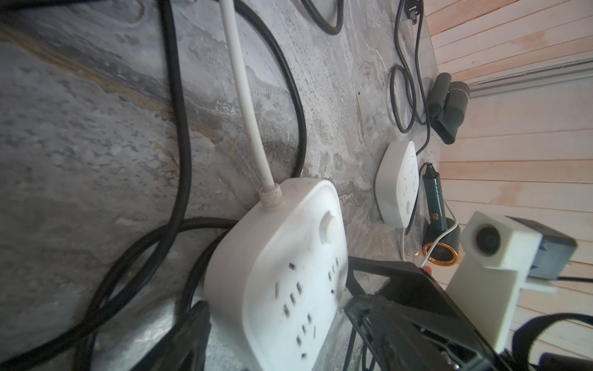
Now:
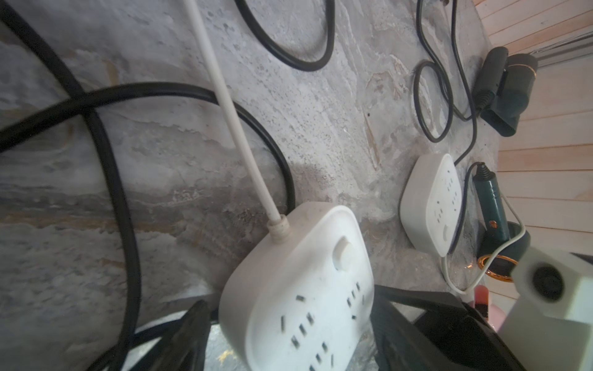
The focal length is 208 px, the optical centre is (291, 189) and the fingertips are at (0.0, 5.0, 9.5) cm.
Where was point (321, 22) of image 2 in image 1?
[332, 2]
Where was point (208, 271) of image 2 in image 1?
[236, 186]
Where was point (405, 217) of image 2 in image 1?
[379, 191]
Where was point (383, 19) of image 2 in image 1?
[373, 18]
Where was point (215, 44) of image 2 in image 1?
out of view
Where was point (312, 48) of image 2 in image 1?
[325, 19]
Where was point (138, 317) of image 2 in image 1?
[183, 216]
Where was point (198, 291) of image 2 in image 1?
[227, 201]
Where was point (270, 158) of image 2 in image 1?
[290, 101]
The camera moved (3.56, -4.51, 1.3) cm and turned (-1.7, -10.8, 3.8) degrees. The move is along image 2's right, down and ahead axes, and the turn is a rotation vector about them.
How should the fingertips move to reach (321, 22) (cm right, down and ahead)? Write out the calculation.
In image 1: (332, 2)
Lens distortion: small
With the camera's turn undone = (332, 2) rotated by (1.7, 10.8, -3.8) degrees = (363, -24)
Disparity in y = -24 − 22 = -46 px
Pixels from centre = -24 − 189 = -213 px
Depth = (focal length × move down − pixels from centre × move ahead) / disparity = (208 × (-4.51) − (-213) × 1.3) / (-46) = (-938.08 − (-276.9)) / (-46) = -661.18 / (-46) = 14.4 cm
Right of the camera ≈ 2.1 cm
Down from the camera ≈ -10.9 cm
From the fingertips = (right, down, depth) − fingertips = (2.1, -10.9, 14.4) − (0.0, 5.0, 9.5) = (2.1, -15.9, 4.9) cm
Between the fingers? no
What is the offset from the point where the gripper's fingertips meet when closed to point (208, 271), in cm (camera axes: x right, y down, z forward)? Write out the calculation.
In image 1: (236, 186)
Lens distortion: small
With the camera's turn undone = (236, 186) rotated by (1.7, 10.8, -3.8) degrees = (276, 182)
Disparity in y = 182 − 271 = -89 px
Pixels from centre = 182 − 189 = -7 px
Depth = (focal length × move down − pixels from centre × move ahead) / disparity = (208 × (-4.51) − (-7) × 1.3) / (-89) = (-938.08 − (-9.1)) / (-89) = -928.98 / (-89) = 10.4 cm
Right of the camera ≈ -4.2 cm
Down from the camera ≈ 3.8 cm
From the fingertips = (right, down, depth) − fingertips = (-4.2, 3.8, 10.4) − (0.0, 5.0, 9.5) = (-4.2, -1.2, 0.9) cm
Between the fingers? maybe
